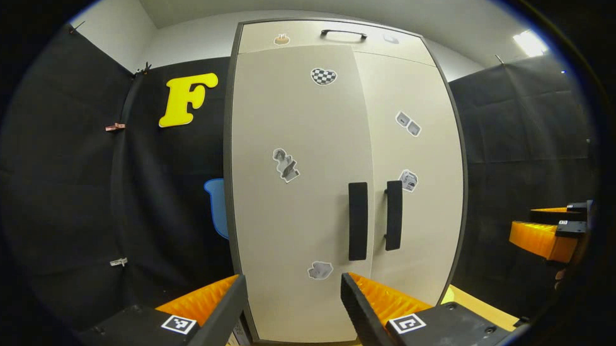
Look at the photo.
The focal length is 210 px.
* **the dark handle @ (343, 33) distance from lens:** 38.5 centimetres.
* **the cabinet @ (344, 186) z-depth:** 33.7 centimetres.
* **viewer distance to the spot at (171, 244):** 70.4 centimetres.
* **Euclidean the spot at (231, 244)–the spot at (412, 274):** 38.9 centimetres.
